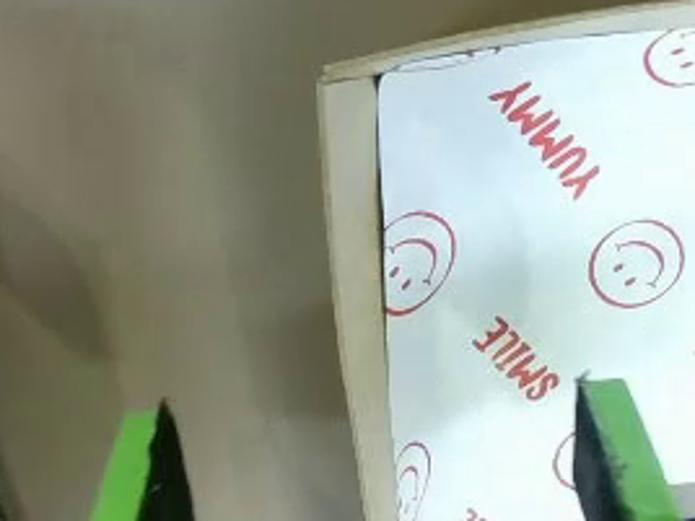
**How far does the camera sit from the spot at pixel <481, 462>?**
18.3 centimetres

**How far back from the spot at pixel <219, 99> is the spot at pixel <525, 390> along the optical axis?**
2.7 centimetres

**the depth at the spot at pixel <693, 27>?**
13.6 centimetres

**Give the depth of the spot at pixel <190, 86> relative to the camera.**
14.8 centimetres

